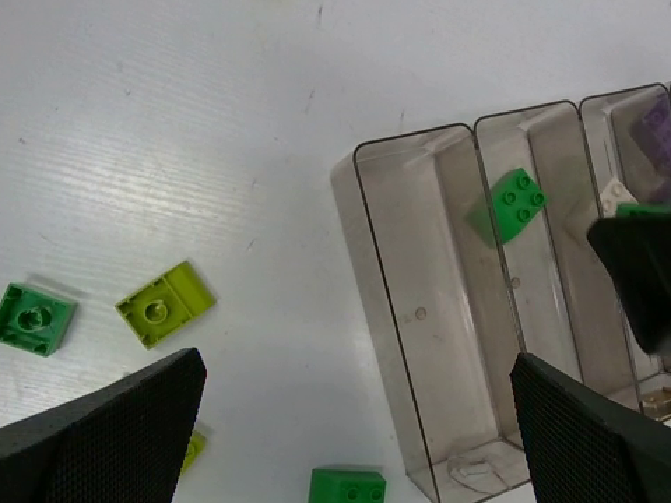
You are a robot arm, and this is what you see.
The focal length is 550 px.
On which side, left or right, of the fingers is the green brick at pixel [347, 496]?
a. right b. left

b

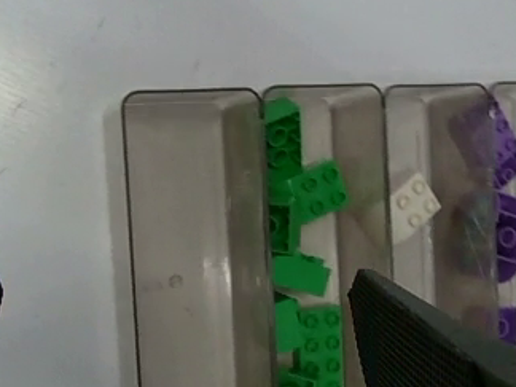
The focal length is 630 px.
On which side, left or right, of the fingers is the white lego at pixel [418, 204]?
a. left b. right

b

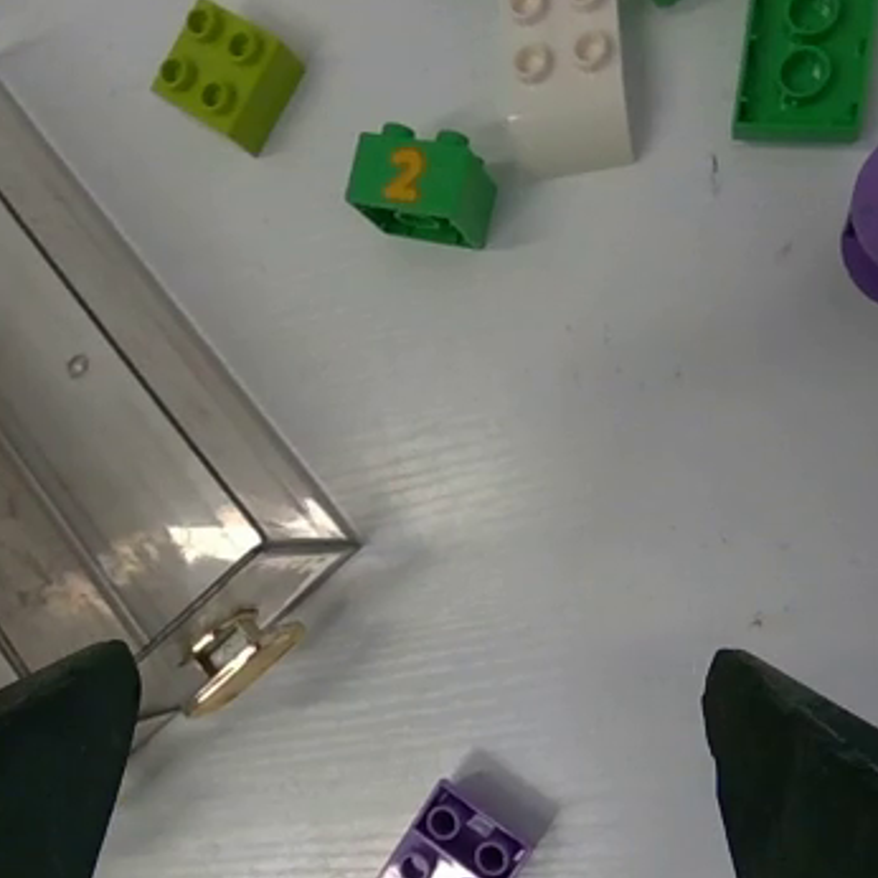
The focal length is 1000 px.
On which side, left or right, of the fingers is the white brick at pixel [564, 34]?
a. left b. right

b

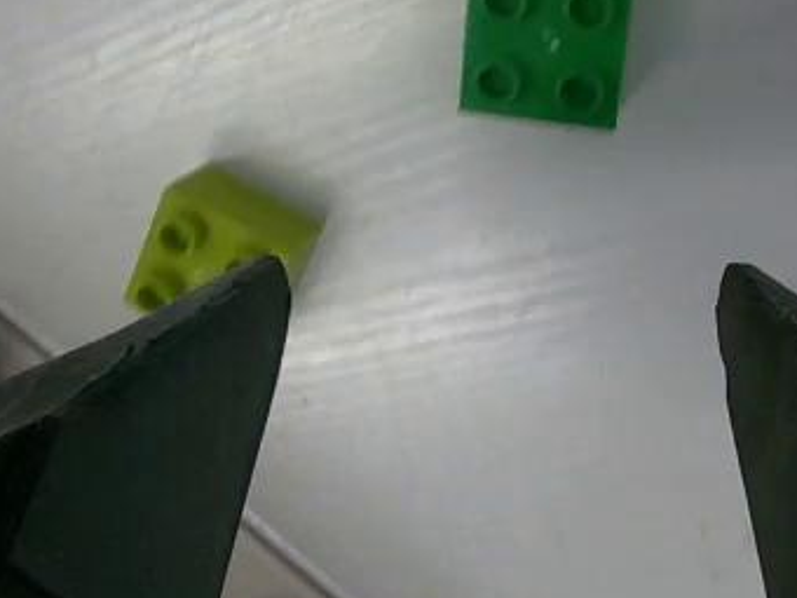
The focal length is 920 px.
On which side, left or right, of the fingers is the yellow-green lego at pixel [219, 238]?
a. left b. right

a

